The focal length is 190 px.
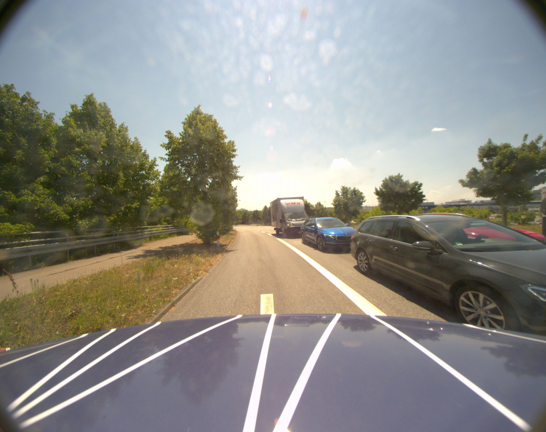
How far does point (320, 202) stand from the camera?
6684cm

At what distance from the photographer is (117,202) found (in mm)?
10858

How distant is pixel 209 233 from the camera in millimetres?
11029

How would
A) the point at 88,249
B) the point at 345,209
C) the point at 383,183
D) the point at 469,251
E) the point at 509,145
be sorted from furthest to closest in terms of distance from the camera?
the point at 345,209 → the point at 383,183 → the point at 509,145 → the point at 88,249 → the point at 469,251

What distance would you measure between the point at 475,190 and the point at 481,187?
2159 millimetres

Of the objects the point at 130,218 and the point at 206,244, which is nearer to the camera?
the point at 206,244

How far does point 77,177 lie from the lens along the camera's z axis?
8557 millimetres

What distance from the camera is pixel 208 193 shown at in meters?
11.4

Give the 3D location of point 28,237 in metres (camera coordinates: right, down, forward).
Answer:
(-8.02, 0.64, 6.26)

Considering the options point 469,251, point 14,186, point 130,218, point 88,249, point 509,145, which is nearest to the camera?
point 469,251

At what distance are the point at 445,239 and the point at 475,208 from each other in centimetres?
4756

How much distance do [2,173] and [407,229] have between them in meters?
12.7

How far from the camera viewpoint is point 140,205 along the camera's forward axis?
38.1 feet

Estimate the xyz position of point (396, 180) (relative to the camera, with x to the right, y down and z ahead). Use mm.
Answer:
(20167, -6195, 31708)

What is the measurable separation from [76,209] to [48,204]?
81 centimetres

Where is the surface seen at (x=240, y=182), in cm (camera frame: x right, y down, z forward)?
(-211, -220, 1197)

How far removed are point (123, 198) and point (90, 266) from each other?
534 cm

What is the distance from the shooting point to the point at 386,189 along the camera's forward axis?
3285 cm

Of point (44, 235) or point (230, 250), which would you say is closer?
point (44, 235)

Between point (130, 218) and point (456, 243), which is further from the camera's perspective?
point (130, 218)

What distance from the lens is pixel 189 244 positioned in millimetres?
12853

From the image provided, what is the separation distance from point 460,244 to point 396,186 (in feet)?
108

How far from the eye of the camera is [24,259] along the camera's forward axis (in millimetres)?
6053
